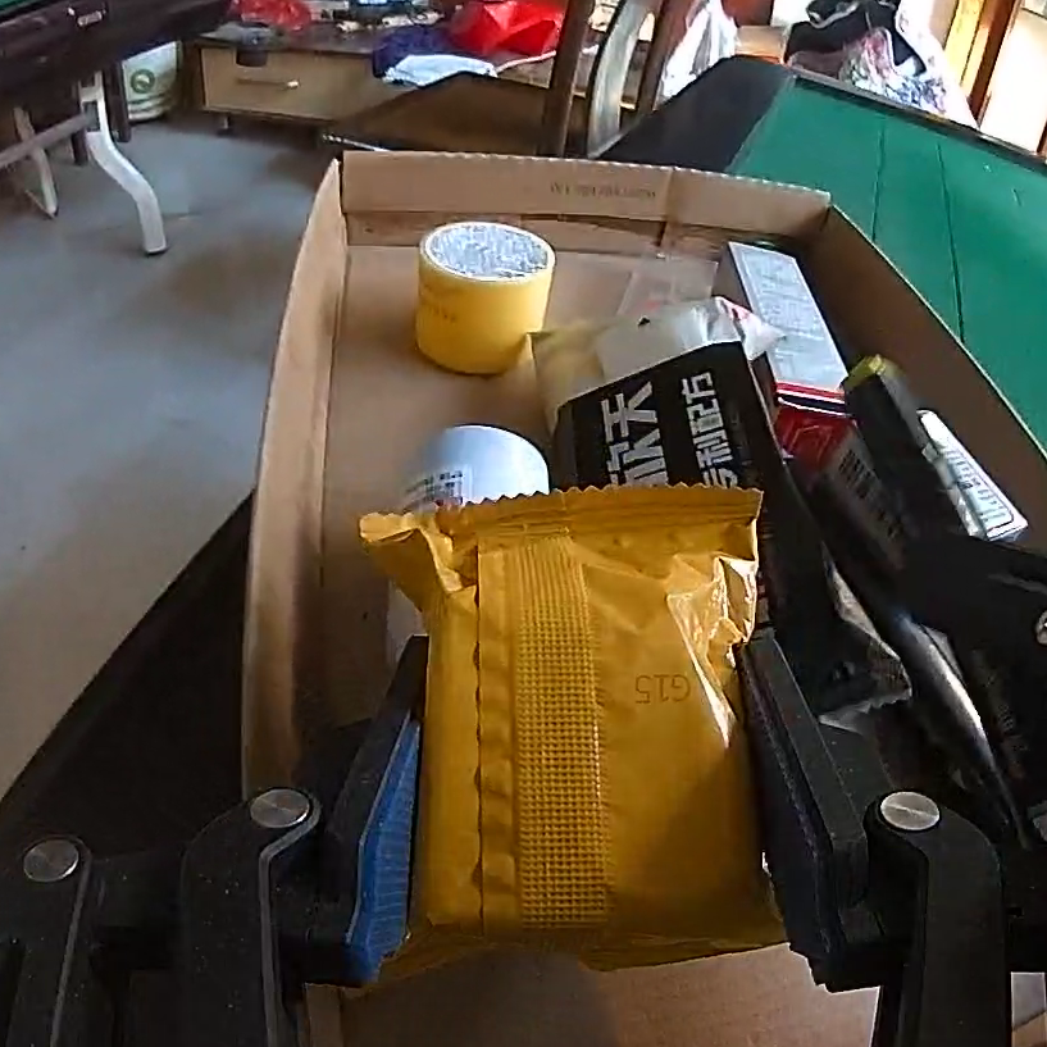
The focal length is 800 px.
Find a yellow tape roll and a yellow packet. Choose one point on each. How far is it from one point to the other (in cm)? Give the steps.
Yellow tape roll: at (487, 277), depth ≈ 22.3 cm
Yellow packet: at (587, 792), depth ≈ 9.5 cm
Difference in the image plane ≈ 10.2 cm
Depth difference = 22.3 - 9.5 = 12.8 cm
Total distance = sqrt(difference in the image plane^2 + depth difference^2) = sqrt(10.2^2 + 12.8^2) = 16.4 cm
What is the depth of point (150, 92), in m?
2.25
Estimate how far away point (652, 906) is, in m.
0.09
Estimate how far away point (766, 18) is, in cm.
195.0
